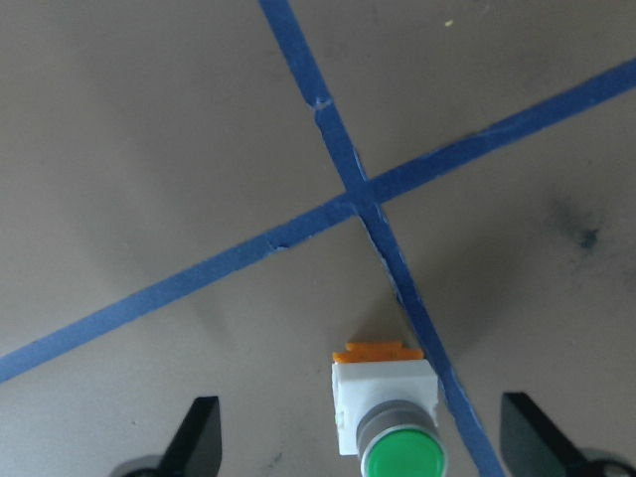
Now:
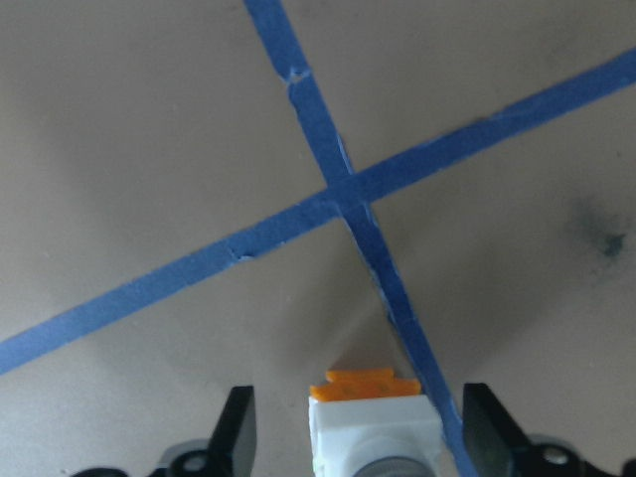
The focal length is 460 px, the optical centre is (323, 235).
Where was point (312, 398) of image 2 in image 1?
[334, 362]
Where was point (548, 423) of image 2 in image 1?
[537, 393]
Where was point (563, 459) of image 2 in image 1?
on the gripper
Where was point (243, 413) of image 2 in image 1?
on the gripper
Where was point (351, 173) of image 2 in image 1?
[365, 180]
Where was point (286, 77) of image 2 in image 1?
[313, 105]
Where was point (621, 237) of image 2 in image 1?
[595, 231]
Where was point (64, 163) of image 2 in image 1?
[141, 174]
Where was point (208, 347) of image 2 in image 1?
[250, 321]
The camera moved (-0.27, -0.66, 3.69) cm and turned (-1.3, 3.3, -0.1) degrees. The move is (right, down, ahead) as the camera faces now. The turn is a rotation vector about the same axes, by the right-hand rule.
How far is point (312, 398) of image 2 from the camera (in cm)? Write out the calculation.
In image 1: (334, 362)
Lens distortion: small
Without the rotation = (334, 362) rotated by (1.3, -3.3, 0.1) degrees = (307, 351)
Shift in y = 351 - 398 = -47 px
Pixels from centre = 351 - 235 = 116 px
Depth = (focal length * move down - pixels from centre * move ahead) / shift = (460 * (-0.66) - 116 * 3.69) / (-47) = (-303.6 - 428.04) / (-47) = -731.64 / (-47) = 15.6 cm
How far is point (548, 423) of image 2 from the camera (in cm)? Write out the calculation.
In image 1: (537, 393)
Lens distortion: small
Without the rotation = (537, 393) rotated by (1.3, -3.3, 0.1) degrees = (504, 378)
Shift in y = 378 - 423 = -45 px
Pixels from centre = 378 - 235 = 143 px
Depth = (focal length * move down - pixels from centre * move ahead) / shift = (460 * (-0.66) - 143 * 3.69) / (-45) = (-303.6 - 527.67) / (-45) = -831.27 / (-45) = 18.5 cm
